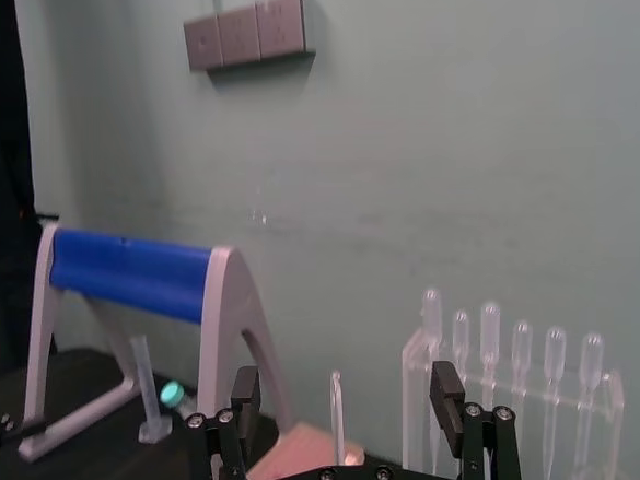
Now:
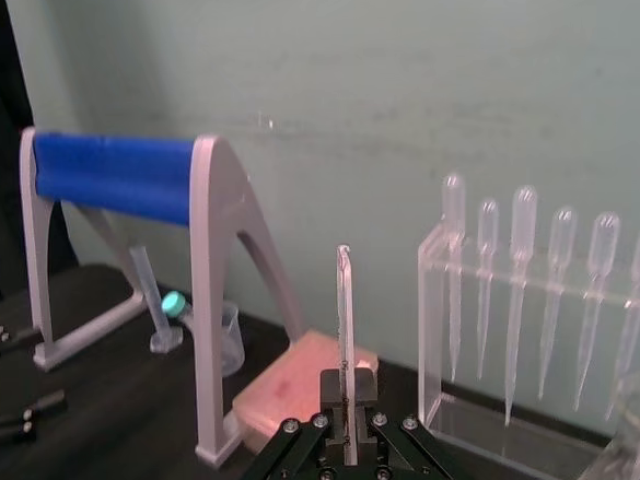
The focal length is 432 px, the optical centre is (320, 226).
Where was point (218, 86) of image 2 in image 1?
[217, 183]
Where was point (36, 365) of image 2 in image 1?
[21, 456]
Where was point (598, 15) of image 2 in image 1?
[546, 151]
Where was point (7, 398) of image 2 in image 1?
out of view
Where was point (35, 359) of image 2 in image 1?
[21, 448]
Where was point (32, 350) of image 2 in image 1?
[21, 439]
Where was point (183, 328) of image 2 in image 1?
[174, 417]
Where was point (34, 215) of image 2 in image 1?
[44, 303]
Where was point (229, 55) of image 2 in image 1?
[230, 157]
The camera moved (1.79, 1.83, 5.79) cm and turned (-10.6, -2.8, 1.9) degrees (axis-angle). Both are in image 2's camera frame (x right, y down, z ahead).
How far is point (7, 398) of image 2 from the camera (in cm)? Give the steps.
Same point in image 1: out of view, so can't triangulate
Depth ≈ 48.6 cm
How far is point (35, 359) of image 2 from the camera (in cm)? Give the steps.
Same point in image 1: (21, 448)
Lens distortion: small
Without the rotation = (21, 448) rotated by (10.6, 2.8, -1.9) degrees = (77, 358)
Disparity in x = 77 − 35 = 42 px
Pixels from centre = 77 − 320 = -243 px
Depth = (focal length × move right − pixels from centre × move ahead) ÷ disparity = (432 × 1.79 − (-243) × 5.79) ÷ 42 = (773.28 − (-1406.97)) ÷ 42 = 2180.25 ÷ 42 = 51.9 cm
